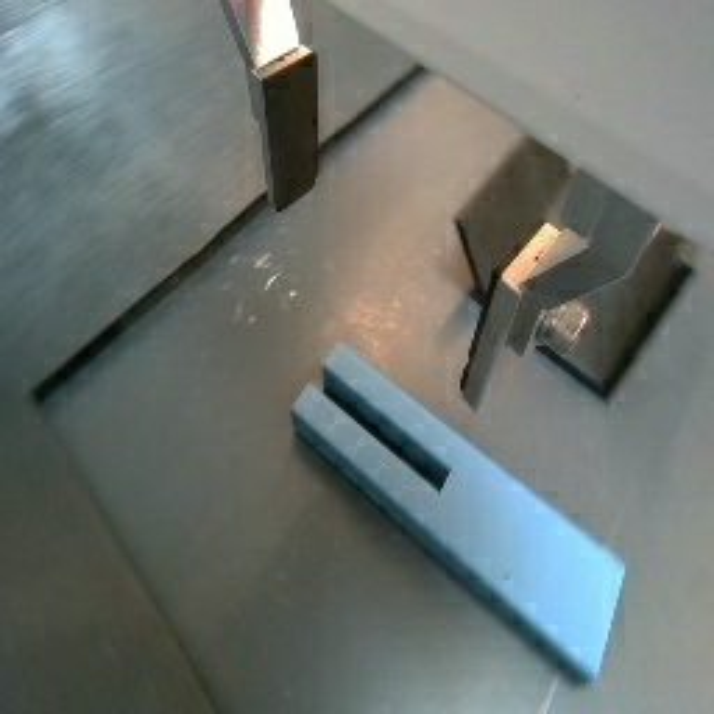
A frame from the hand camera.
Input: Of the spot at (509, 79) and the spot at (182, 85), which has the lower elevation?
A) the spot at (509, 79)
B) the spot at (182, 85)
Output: B) the spot at (182, 85)
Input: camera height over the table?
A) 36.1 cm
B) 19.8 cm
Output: B) 19.8 cm
